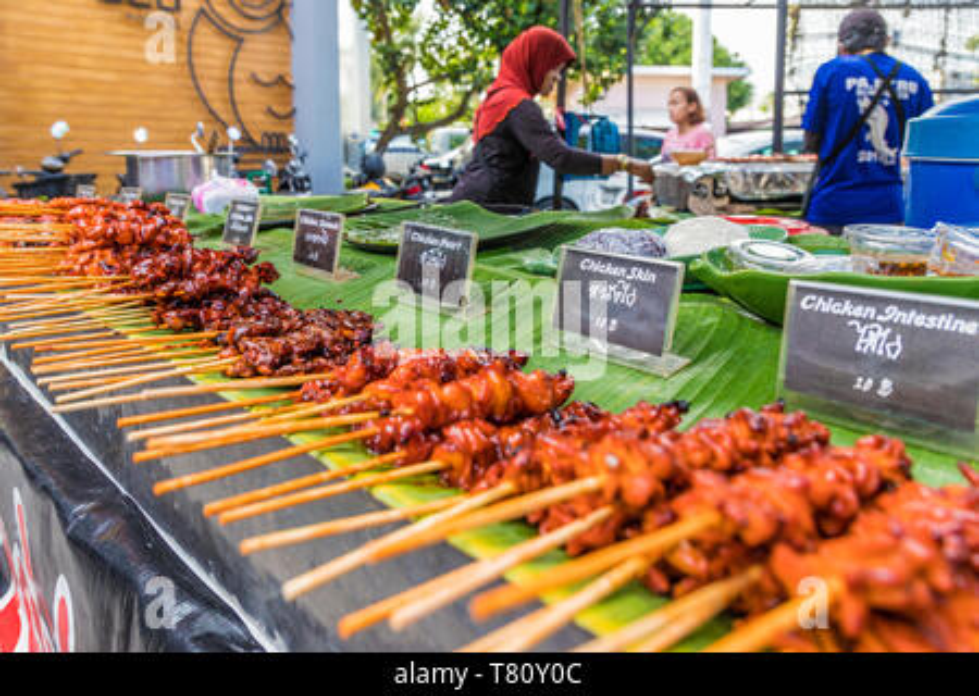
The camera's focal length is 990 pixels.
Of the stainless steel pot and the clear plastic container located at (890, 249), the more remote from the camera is the stainless steel pot.
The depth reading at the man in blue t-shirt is 3.32 m.
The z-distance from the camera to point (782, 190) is 3.47 m.
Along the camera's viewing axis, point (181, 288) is 2.12 m out.
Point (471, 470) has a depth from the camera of 1.47 m.
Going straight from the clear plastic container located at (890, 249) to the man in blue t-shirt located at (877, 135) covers 1.65 m.
